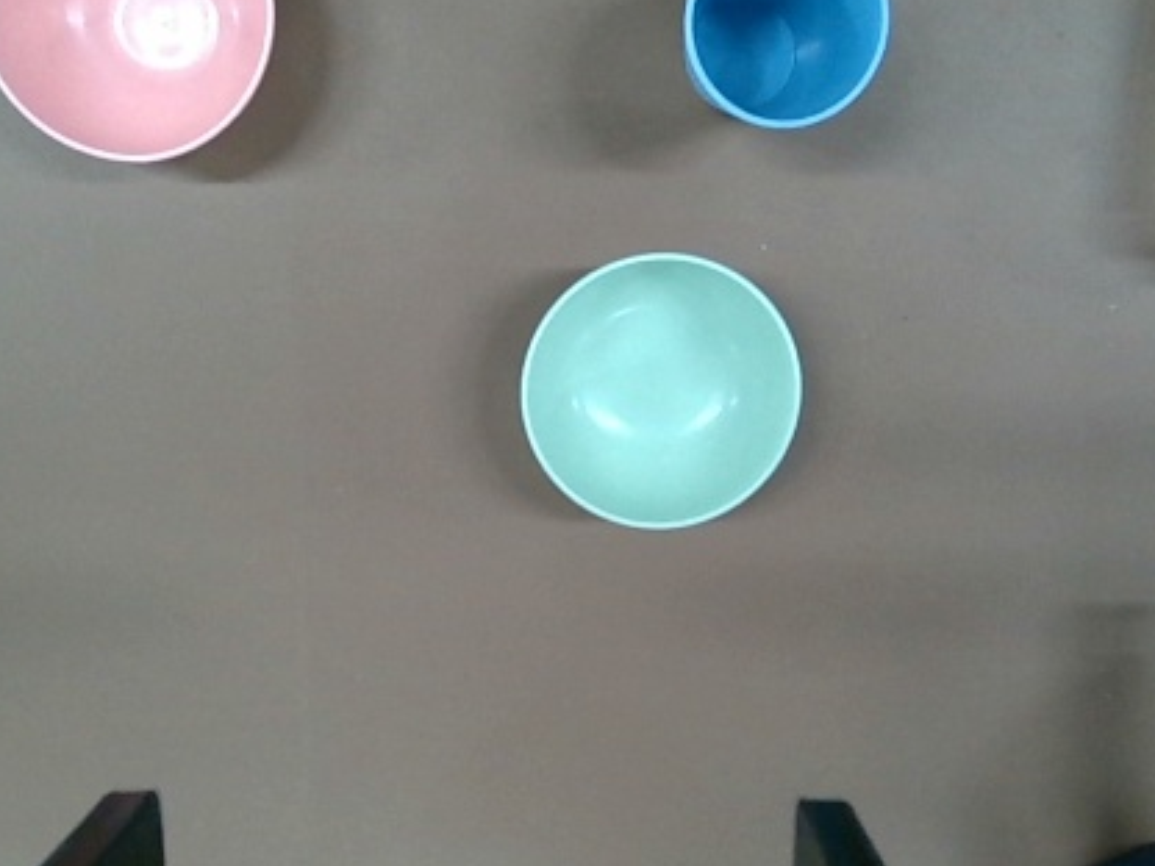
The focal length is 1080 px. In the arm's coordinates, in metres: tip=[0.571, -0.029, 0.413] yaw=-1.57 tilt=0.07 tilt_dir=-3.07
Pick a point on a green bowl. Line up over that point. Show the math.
Green bowl: at (659, 373)
Going straight down, the gripper lands at: (525, 414)
Error right in the picture ≈ 0.070 m
Error up in the picture ≈ 0.013 m
Picture right, in the arm's axes = (cos(yaw), sin(yaw)) = (cos(-1.57), sin(-1.57)) = (0.001, -1.000)
Picture up, in the arm's axes = (-sin(yaw), cos(yaw)) = (1.000, 0.001)
Move = error right * picture right + error up * picture up = 0.070 * (0.001, -1.000) + 0.013 * (1.000, 0.001) = (0.013, -0.070) m
Goal = tip + move = (0.571, -0.029) + (0.013, -0.070) = (0.584, -0.099) m
Length of the move = sqrt(0.013^2 + (-0.070)^2) = 0.071 m
Lined up already (within 0.02 m)? 0.071 >= 0.02, so no
